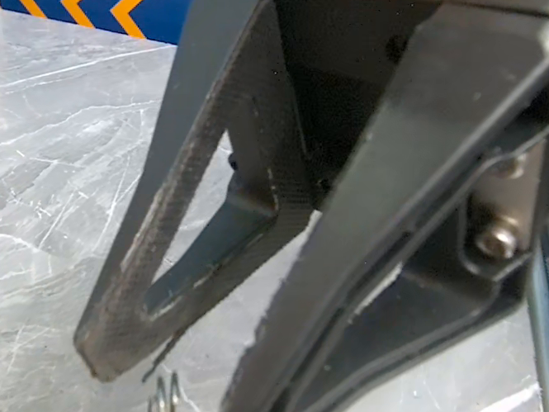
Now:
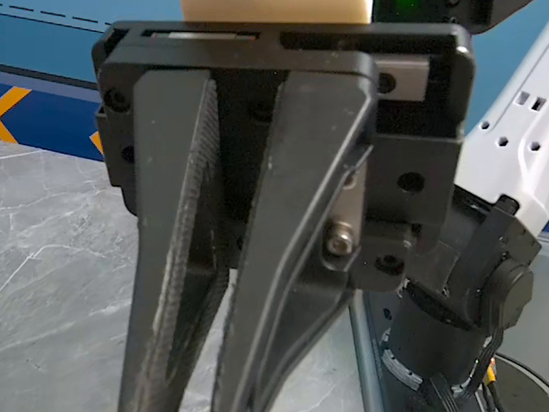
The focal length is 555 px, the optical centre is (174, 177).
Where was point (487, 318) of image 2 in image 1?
out of view
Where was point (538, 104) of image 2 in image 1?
out of view
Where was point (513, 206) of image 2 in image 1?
out of view
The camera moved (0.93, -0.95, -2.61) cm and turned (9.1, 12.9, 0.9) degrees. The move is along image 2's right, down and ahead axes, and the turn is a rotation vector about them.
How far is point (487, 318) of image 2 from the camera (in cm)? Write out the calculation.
Match in image 1: out of view, so can't triangulate
Estimated depth ≈ 35.7 cm
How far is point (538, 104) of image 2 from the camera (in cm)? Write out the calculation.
Match in image 1: out of view, so can't triangulate
Estimated depth ≈ 35.7 cm
